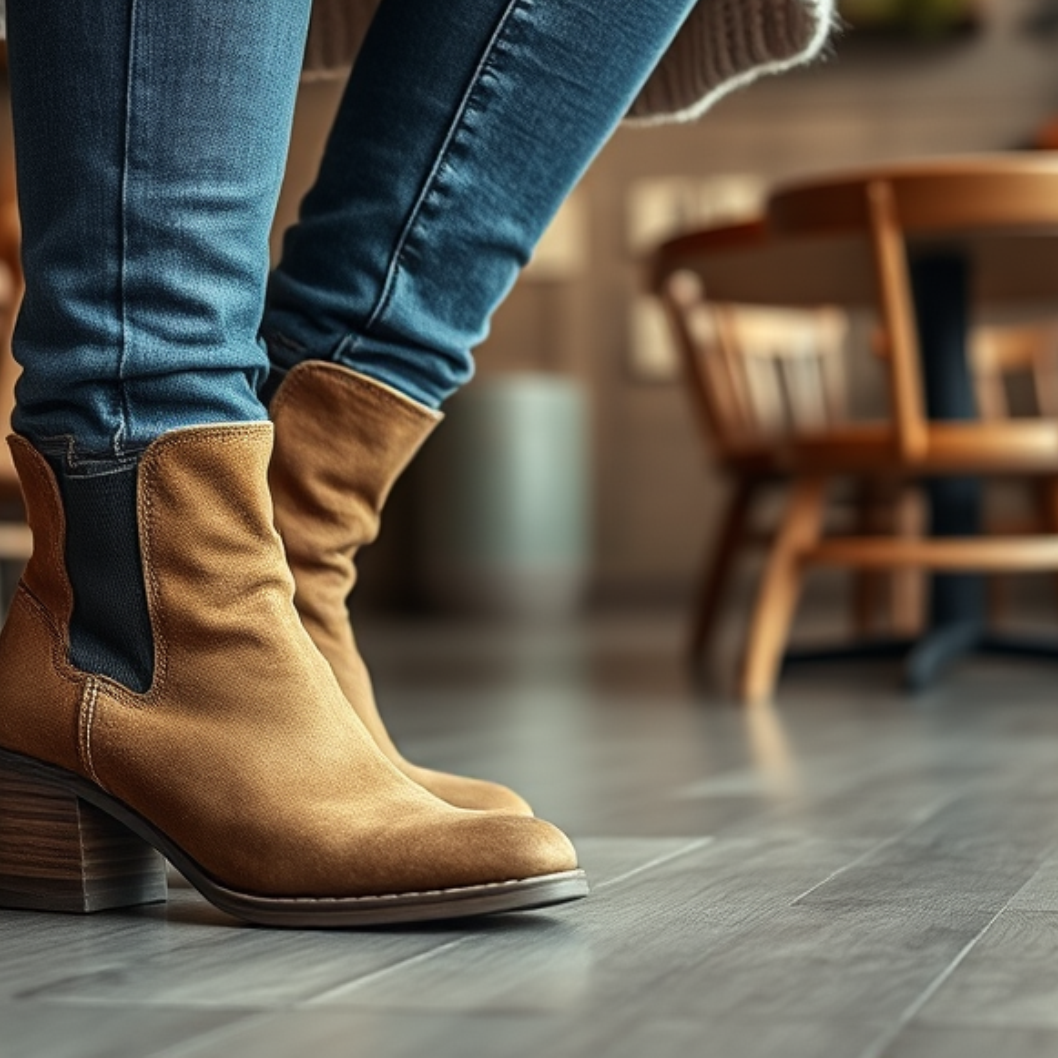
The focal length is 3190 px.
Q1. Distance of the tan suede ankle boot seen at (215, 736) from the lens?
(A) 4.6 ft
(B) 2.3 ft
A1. A

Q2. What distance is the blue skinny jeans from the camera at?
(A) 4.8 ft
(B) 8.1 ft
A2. A

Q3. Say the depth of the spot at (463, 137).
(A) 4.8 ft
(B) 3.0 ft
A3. A

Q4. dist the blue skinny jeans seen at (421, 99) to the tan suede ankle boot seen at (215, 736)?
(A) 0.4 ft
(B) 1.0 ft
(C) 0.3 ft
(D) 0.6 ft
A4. B

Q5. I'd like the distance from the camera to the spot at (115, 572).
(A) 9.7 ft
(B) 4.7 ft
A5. B

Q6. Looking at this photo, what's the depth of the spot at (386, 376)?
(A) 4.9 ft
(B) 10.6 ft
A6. A

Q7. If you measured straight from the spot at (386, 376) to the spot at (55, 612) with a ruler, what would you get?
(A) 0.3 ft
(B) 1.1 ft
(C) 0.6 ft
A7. C

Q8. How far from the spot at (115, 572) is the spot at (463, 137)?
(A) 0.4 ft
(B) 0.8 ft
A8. B

